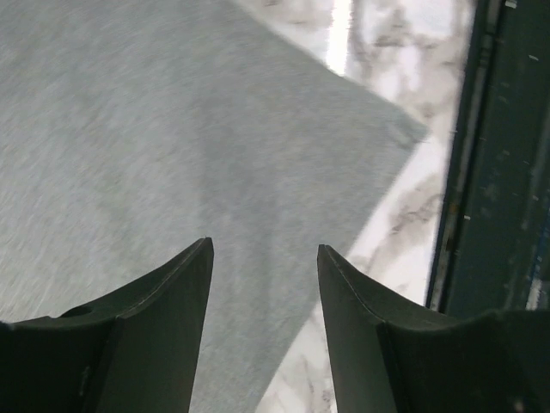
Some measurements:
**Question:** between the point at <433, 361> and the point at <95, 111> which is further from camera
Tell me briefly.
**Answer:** My answer is the point at <95, 111>.

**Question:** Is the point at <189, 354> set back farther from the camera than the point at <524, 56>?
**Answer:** no

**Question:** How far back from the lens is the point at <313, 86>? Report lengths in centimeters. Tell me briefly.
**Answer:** Roughly 20.5 cm.

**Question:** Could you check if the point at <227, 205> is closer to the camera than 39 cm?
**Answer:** yes

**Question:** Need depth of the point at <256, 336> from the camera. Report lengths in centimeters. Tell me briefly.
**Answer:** Estimated at 22.7 cm.

